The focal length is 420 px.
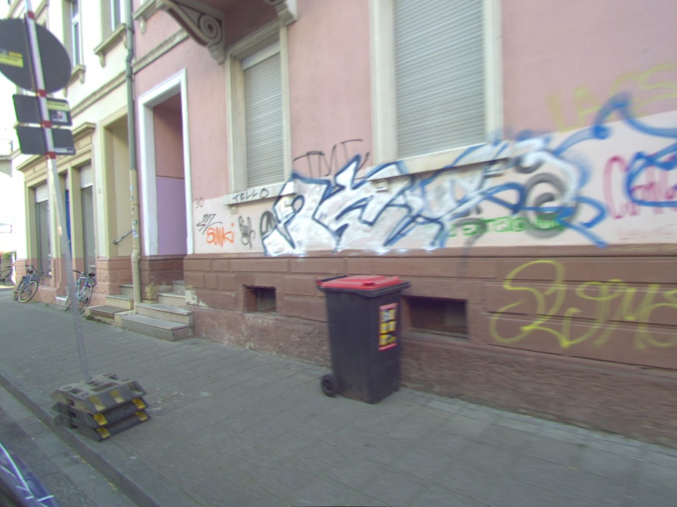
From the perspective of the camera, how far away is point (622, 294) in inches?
109

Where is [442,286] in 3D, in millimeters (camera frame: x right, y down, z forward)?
(900, 279, 3627)

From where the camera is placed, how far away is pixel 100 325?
313 inches

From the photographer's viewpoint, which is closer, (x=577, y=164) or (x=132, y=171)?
(x=577, y=164)

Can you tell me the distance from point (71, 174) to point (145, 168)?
4247 millimetres

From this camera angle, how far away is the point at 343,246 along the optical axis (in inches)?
178

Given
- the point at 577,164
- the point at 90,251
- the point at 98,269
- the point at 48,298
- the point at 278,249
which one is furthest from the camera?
the point at 48,298

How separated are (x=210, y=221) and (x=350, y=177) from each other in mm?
2757

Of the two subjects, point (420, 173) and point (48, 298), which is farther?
point (48, 298)

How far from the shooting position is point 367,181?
4.25 meters

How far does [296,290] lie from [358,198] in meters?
1.32

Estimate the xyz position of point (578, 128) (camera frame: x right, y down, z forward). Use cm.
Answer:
(172, -87, 298)

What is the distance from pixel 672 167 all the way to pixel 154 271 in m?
7.39

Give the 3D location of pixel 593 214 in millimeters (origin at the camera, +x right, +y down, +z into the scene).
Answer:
(1785, -262, 2920)

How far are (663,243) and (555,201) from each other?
2.32 ft

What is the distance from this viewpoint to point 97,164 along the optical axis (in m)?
9.19

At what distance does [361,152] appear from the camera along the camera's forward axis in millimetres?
4261

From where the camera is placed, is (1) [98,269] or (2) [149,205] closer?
(2) [149,205]

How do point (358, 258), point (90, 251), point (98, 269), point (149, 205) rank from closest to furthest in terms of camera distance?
point (358, 258) < point (149, 205) < point (98, 269) < point (90, 251)

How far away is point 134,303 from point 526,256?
282 inches

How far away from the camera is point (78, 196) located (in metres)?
10.5

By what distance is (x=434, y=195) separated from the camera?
373 cm

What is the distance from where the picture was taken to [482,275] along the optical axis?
340cm
